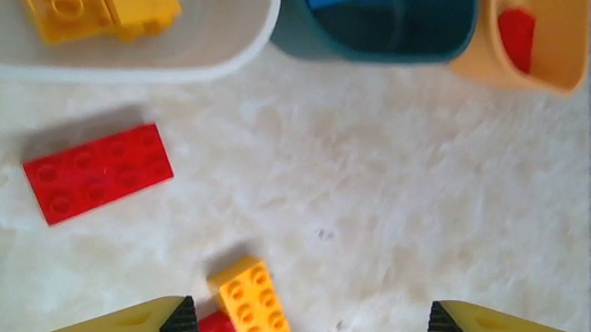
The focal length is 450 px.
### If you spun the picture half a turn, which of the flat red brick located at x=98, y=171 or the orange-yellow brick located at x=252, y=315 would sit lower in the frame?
The flat red brick.

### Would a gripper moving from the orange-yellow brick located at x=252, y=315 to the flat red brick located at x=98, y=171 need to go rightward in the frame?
No.

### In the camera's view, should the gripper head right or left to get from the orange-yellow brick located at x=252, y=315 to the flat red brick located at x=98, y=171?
Left.

